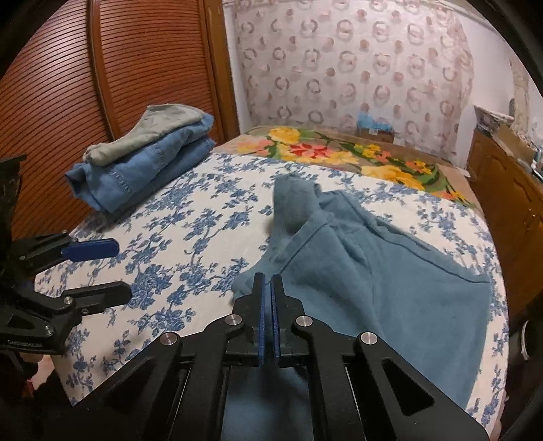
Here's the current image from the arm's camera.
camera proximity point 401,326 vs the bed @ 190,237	point 401,326
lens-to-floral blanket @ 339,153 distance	40.8in
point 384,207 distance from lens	9.7in
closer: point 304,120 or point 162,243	point 162,243
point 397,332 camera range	4.9in
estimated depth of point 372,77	51.7in
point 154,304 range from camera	6.9in
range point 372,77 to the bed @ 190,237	77.5in
